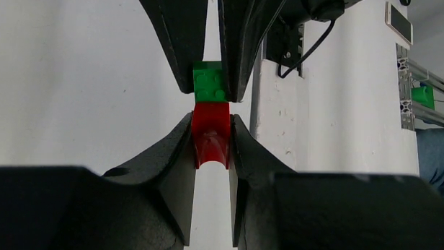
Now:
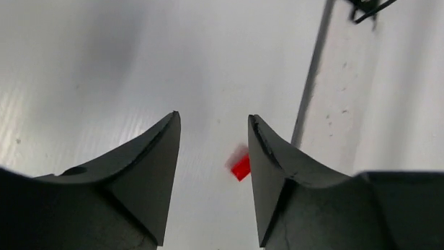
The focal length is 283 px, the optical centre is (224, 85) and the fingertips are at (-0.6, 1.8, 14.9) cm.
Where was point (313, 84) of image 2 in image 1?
[255, 135]
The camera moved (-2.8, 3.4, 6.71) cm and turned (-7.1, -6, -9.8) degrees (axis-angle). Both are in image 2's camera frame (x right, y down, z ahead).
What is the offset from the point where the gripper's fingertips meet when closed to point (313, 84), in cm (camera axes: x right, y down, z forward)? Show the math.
Match in image 1: (255, 135)
Lens distortion: small
Corrected for the turn = (255, 135) rotated by (7.1, 6, 9.8) degrees = (279, 107)
Parallax in x = 279 - 313 = -34 px
Pixels from centre = 279 - 224 = 55 px
Depth = (focal length * move right - pixels from centre * move ahead) / parallax = (283 * (-2.8) - 55 * 6.71) / (-34) = (-792.4 - 369.05) / (-34) = -1161.45 / (-34) = 34.2 cm
Right of the camera = (x - centre x) * depth / focal length = (313 - 224) * 34.2 / 283 = 10.8 cm
Down from the camera = (y - centre y) * depth / focal length = (84 - 85) * 34.2 / 283 = -0.1 cm
Offset = (right, down, depth) - fingertips = (10.8, -0.1, 34.2) - (-0.6, 1.8, 14.9) = (11.4, -1.9, 19.3) cm
Would the fingertips close on that exact spot? no
